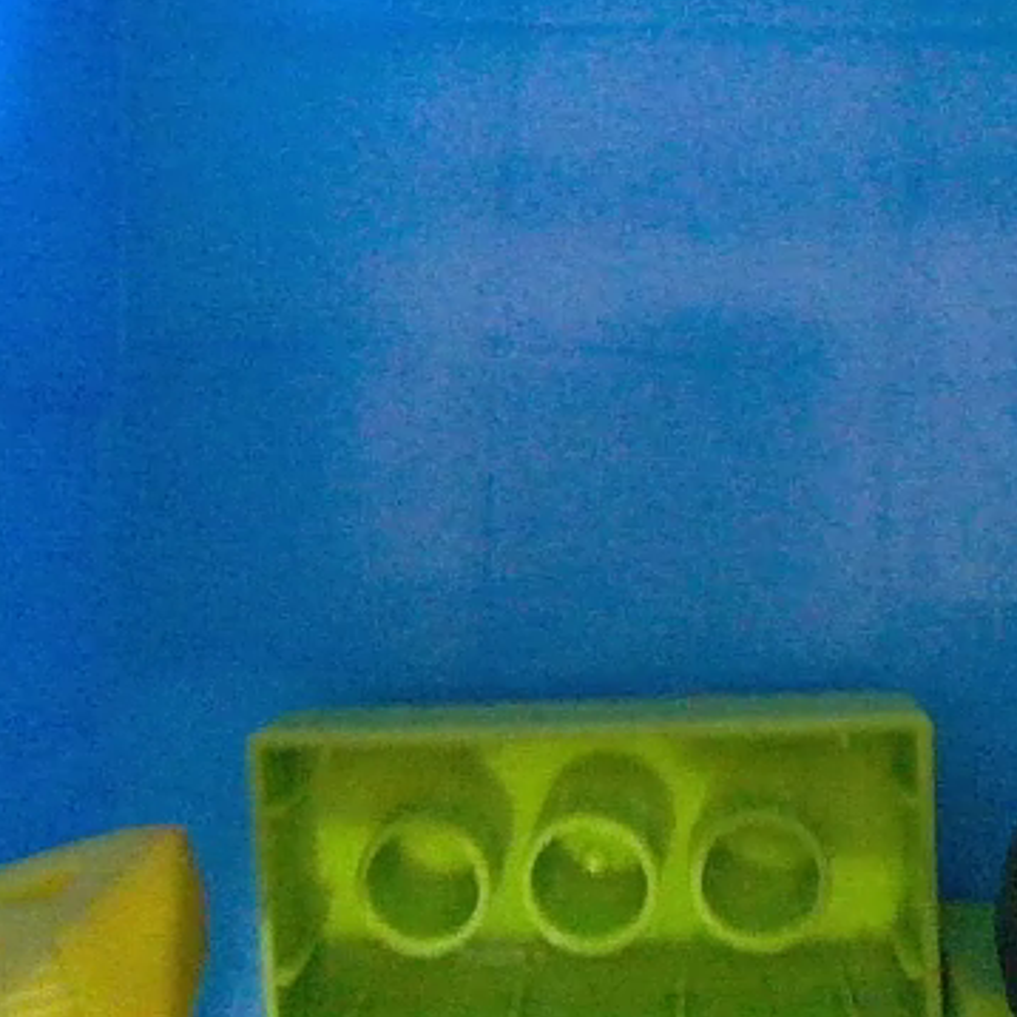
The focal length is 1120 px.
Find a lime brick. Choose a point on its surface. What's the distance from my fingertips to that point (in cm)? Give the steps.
Where the fingertips would meet: at (601, 885), depth ≈ 9.3 cm
Lime brick: at (592, 873), depth ≈ 11.2 cm
Ahead = object depth - fingertip depth = 11.2 - 9.3 = 1.9 cm
Right of the fingertips ≈ -0.1 cm
Down from the fingertips ≈ 0.6 cm
Straight-line distance = √(ahead² + right² + down²) = √(1.9² + (-0.1)² + 0.6²) = 2.0 cm
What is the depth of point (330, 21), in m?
0.117
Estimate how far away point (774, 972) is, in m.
0.109
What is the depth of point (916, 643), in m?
0.115
